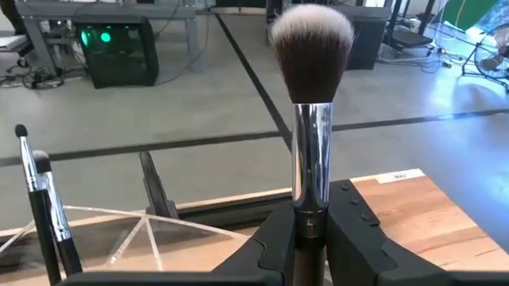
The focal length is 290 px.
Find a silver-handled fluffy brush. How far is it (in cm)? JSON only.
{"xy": [311, 30], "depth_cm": 8.1}
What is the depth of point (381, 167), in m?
1.774
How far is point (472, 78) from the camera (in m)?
3.200
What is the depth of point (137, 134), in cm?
182.1
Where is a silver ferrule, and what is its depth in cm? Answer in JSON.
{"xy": [60, 225], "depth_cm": 16.5}
